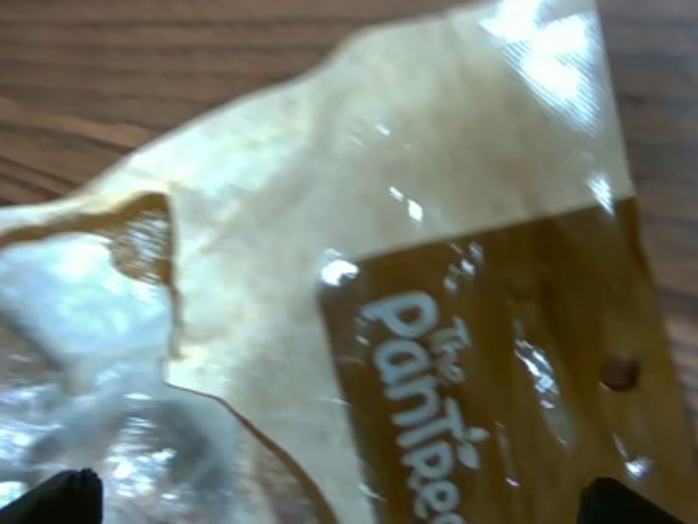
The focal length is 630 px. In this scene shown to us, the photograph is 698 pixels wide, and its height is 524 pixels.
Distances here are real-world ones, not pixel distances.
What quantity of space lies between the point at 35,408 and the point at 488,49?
5.88 inches

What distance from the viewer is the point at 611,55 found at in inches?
4.80

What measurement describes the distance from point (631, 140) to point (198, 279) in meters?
0.101

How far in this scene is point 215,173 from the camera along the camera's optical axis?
15.1 centimetres

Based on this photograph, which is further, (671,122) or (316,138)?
(316,138)

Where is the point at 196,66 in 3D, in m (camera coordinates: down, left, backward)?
(-0.048, 0.038, -0.154)

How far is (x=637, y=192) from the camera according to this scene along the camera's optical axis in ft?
0.406

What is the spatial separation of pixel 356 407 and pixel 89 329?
0.248 feet

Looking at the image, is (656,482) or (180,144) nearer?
(656,482)

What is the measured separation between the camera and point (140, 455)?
16.6cm

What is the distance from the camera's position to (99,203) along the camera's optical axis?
0.542 ft

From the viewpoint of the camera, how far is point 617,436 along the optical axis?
13.0 centimetres

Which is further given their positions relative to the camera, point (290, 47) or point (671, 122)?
point (290, 47)

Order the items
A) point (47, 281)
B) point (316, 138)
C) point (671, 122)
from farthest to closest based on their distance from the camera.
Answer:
1. point (47, 281)
2. point (316, 138)
3. point (671, 122)

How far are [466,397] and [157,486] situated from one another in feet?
0.288

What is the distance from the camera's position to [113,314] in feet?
0.533

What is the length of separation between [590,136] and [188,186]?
3.61 inches

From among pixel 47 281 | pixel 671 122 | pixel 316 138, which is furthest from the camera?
pixel 47 281

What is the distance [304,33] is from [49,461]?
13.5 cm

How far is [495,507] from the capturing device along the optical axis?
0.450 ft

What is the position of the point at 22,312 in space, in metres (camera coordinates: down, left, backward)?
(0.014, 0.089, -0.168)

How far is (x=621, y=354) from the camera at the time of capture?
0.128 meters

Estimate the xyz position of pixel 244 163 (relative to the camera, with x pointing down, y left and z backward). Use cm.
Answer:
(-2.3, 2.5, -14.8)
